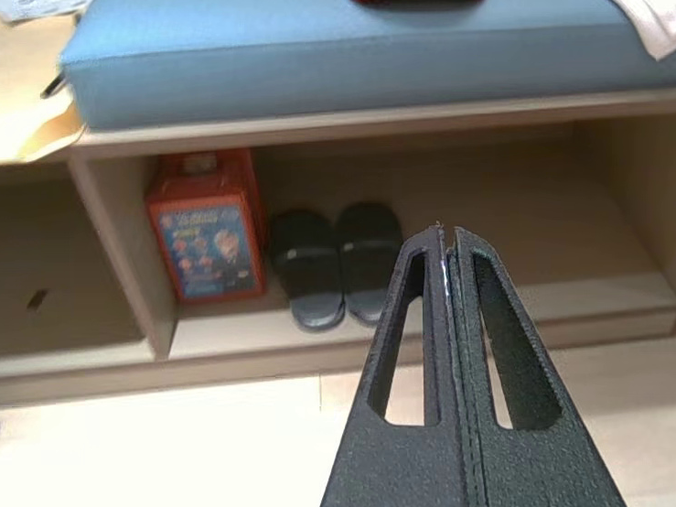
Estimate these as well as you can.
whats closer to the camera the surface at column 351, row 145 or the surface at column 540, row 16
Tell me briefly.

Closer: the surface at column 540, row 16

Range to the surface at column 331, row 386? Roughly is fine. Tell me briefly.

910 mm, roughly.

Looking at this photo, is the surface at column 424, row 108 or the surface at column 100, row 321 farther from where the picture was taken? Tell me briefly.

Probably the surface at column 100, row 321.

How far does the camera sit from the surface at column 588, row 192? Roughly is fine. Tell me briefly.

1096 mm or so.

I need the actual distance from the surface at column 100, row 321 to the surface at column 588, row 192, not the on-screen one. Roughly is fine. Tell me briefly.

Straight line: 882 mm.

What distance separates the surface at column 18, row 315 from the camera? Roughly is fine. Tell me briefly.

It's roughly 979 mm from the lens.

